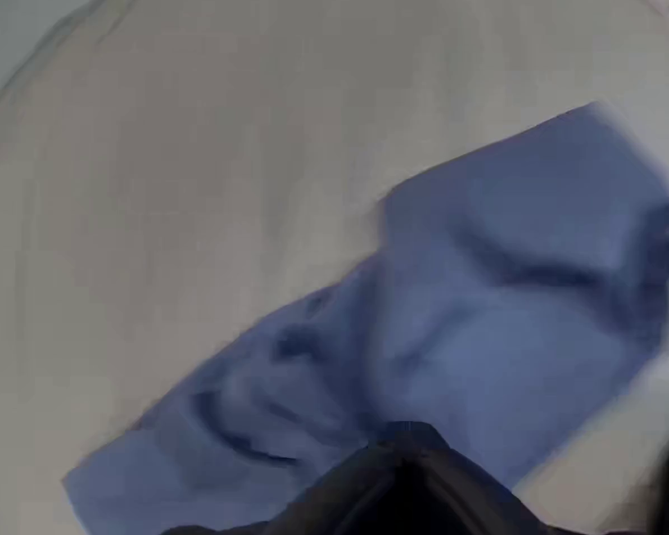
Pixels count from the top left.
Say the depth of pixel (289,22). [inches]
10.0
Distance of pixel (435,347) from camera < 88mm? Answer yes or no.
No
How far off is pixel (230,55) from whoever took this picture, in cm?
25.3
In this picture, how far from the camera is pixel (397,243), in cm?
17.0
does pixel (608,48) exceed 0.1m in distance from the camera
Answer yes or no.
Yes
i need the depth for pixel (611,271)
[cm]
13.9
